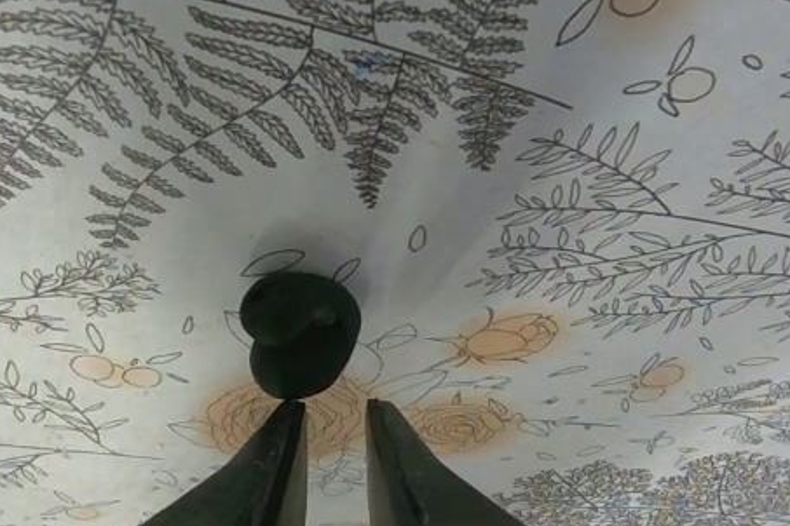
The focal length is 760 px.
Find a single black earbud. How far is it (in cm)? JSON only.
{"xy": [297, 333], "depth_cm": 14.0}
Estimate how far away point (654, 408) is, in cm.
19.0
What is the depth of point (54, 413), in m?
0.172
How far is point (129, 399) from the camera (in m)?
0.169
